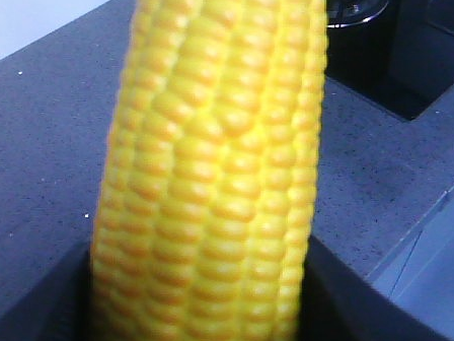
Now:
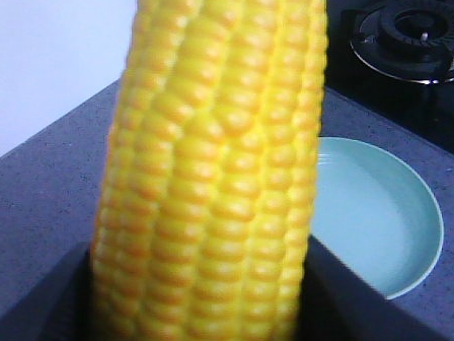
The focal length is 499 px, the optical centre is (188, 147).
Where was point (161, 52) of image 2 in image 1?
moved
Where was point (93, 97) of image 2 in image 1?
[46, 35]
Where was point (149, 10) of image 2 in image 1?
moved
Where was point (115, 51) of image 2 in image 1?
out of view
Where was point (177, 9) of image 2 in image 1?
moved
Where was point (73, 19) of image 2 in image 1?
out of view
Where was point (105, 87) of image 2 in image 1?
[58, 27]
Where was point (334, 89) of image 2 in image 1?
hidden
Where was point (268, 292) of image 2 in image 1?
moved
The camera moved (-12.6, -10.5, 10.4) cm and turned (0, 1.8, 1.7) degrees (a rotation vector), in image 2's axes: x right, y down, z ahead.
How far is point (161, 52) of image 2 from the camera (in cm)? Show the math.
Same point in image 1: it moved, so can't triangulate
Estimated depth ~ 9.5 cm
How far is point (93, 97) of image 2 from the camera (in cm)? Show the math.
Same point in image 1: (46, 35)
Lens distortion: small
Without the rotation = (46, 35) rotated by (0, -1.8, -1.7) degrees = (26, 38)
Disparity in x = 26 - 93 = -67 px
Pixels from centre = 26 - 188 = -162 px
Depth = (focal length * move right - pixels from centre * move ahead) / disparity = (499 * (-12.6) - (-162) * 10.4) / (-67) = (-6287.4 - (-1684.8)) / (-67) = -4602.6 / (-67) = 68.7 cm
